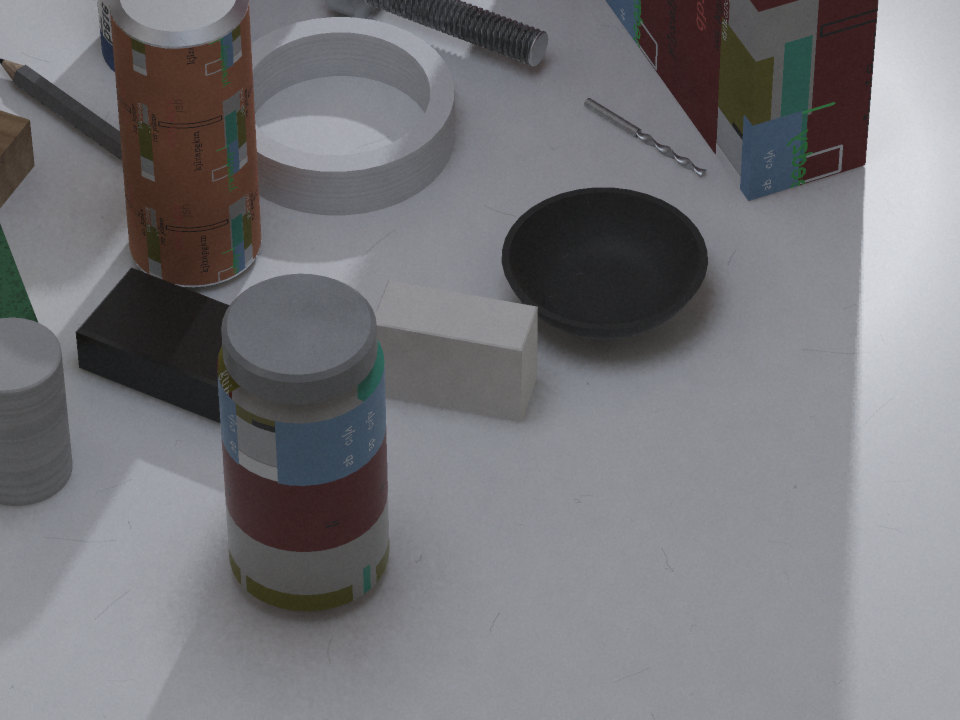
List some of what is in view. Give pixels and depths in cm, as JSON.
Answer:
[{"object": "can", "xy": [187, 137], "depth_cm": 169.4}]

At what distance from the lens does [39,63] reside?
185.2 cm

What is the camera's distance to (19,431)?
5.389 feet

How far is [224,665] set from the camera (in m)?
1.614

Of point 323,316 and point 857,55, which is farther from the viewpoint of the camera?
point 857,55

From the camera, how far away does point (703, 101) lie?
1.804m

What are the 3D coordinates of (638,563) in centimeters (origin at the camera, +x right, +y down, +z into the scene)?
(5.9, 7.6, 165.0)

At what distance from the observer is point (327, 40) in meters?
1.832

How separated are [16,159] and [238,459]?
10.15 inches

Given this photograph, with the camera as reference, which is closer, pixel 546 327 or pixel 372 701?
pixel 372 701

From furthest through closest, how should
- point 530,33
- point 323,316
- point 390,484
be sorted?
1. point 530,33
2. point 390,484
3. point 323,316

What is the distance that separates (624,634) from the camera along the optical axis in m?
1.625

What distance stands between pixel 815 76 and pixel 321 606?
0.310 metres

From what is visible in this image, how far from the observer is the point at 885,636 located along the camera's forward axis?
1.623m

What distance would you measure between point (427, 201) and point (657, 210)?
9.9 cm

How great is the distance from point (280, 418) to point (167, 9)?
0.198 metres

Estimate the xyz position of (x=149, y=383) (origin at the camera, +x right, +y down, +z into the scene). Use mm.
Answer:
(-128, 9, 1706)

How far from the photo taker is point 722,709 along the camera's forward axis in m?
1.599
